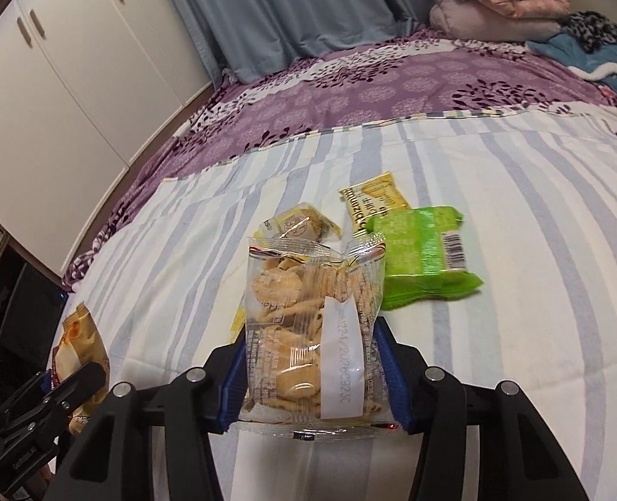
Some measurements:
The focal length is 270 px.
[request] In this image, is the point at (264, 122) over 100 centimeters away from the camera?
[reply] no
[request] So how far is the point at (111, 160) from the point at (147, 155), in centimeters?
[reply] 17 centimeters
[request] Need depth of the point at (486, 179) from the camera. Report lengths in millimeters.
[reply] 196 millimeters
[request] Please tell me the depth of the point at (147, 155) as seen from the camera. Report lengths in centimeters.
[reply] 82 centimeters
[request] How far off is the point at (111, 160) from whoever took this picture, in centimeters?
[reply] 67 centimeters
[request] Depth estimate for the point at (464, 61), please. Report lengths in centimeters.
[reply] 55 centimeters
